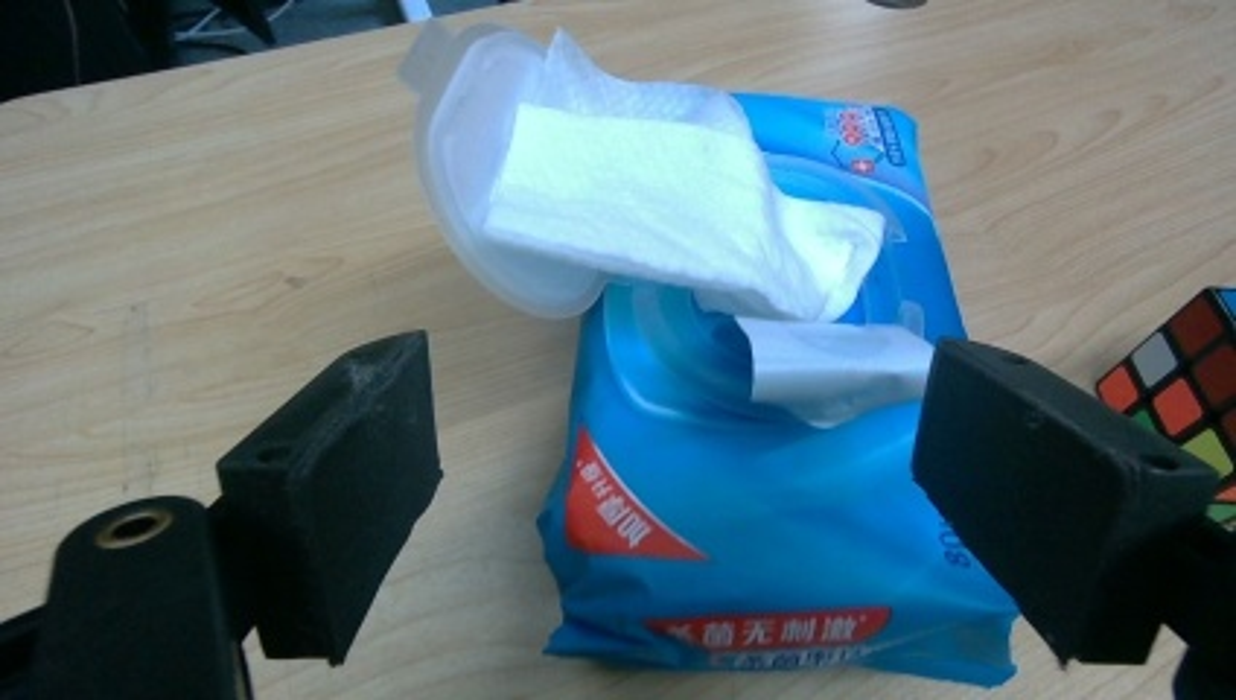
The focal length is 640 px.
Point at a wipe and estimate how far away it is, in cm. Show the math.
Location: (636, 196)
Endpoints: (515, 133), (875, 252)
Size in pixels = √((875 - 515)² + (252 - 133)²) = 379 px
Real size ≈ 9.5 cm
Depth = focal length · real size / size in pixels = 640 · 9.5 / 379 = 16.0 cm
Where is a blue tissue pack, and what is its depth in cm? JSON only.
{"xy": [756, 552], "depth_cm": 13.1}
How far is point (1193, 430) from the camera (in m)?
0.198
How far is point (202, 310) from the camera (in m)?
0.260
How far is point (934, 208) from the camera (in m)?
0.301
